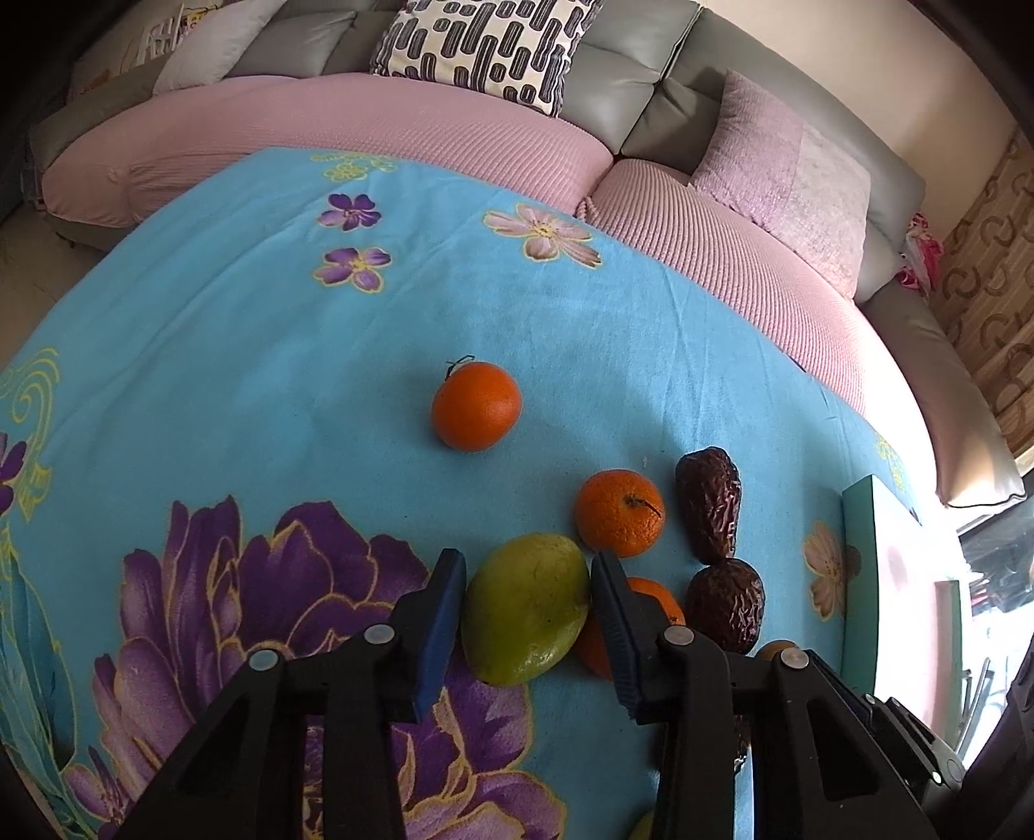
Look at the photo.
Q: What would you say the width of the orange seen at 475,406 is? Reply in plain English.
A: It measures about 3.1cm.
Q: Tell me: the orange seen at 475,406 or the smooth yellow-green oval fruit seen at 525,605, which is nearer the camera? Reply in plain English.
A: The smooth yellow-green oval fruit is closer.
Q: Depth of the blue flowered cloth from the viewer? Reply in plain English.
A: About 11.6cm.
